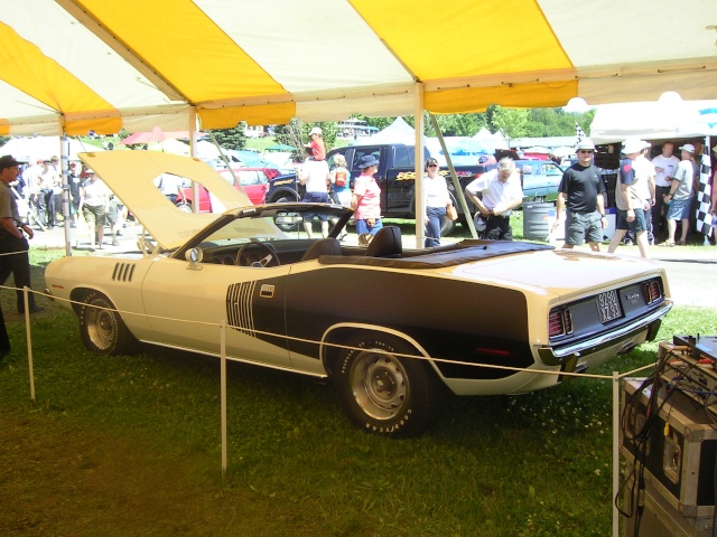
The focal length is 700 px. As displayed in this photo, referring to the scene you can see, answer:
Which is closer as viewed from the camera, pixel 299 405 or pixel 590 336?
pixel 590 336

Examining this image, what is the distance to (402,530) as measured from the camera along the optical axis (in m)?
3.22

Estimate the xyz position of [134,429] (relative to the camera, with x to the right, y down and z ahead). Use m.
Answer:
(-1.45, 1.04, 4.53)

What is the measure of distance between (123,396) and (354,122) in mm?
61827

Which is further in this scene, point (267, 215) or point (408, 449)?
point (267, 215)

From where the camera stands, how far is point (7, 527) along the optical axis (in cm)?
337

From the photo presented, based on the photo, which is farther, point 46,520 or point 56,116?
point 56,116

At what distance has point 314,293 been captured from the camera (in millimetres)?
4359

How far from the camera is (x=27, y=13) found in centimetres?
830

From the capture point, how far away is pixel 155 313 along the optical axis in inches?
214

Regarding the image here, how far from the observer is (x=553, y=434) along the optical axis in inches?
165

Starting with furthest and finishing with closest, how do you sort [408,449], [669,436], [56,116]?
[56,116]
[408,449]
[669,436]

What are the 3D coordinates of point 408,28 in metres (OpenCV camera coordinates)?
(0.46, -2.23, 6.48)

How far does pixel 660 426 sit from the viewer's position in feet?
8.08

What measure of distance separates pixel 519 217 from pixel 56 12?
13168 millimetres

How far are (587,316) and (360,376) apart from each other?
137cm

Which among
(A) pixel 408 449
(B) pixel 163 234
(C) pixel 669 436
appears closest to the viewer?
(C) pixel 669 436

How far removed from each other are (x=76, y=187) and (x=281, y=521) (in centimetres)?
1997

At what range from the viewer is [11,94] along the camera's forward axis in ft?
36.3

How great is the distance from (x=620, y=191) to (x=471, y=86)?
160 inches

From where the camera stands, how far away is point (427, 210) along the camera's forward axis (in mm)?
10125

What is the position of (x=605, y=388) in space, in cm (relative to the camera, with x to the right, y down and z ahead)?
(176, 86, 498)

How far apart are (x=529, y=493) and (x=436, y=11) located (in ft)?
14.1
